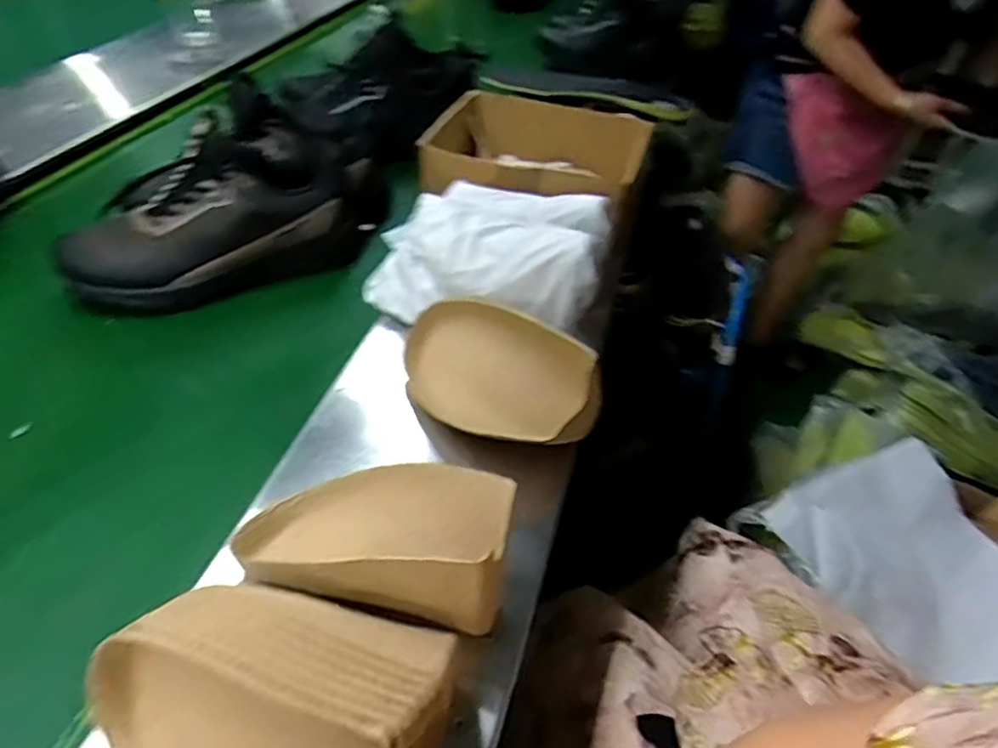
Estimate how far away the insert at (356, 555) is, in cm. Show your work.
Edge pixels: (233, 535), (501, 602)
Physical size ≈ 19.5 cm
Apparent size = √((501 − 233)² + (602 − 535)²) = 276 px
Focal length ≈ 660 px
Depth = focal length × physical size ÷ apparent size = 660 × 19.5 ÷ 276 = 46.6 cm
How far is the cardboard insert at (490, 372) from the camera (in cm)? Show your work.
Edge pixels: (404, 349), (600, 399)
Physical size ≈ 17.6 cm
Apparent size = √((600 − 404)² + (399 − 349)²) = 202 px
Depth = focal length × physical size ÷ apparent size = 660 × 17.6 ÷ 202 = 57.5 cm
